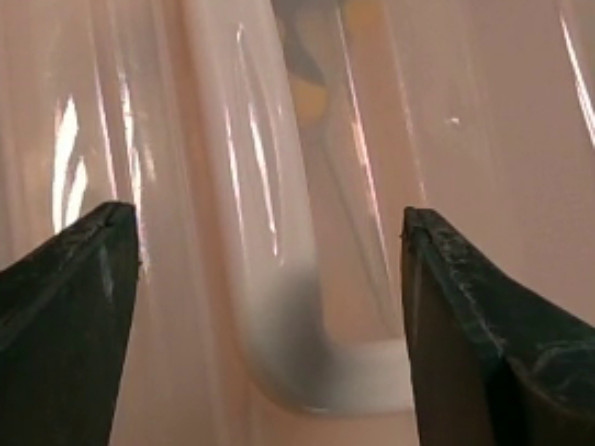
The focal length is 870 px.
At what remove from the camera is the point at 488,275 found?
0.359ft

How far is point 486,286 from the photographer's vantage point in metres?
0.105

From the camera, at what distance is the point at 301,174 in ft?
0.567

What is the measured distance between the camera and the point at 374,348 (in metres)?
0.177

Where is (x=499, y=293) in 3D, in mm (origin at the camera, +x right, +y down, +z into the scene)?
(24, 8, 103)

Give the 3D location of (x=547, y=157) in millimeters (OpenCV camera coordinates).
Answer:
(66, -18, 228)

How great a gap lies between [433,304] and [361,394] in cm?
6.9

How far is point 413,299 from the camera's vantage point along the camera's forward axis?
12.9cm

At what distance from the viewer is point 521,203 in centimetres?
22.4

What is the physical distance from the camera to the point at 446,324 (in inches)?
3.95

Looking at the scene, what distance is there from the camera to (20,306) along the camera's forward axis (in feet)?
0.323

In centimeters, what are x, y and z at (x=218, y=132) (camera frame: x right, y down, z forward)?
(-1.5, -1.8, 16.6)

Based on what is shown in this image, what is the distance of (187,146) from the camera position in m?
0.174
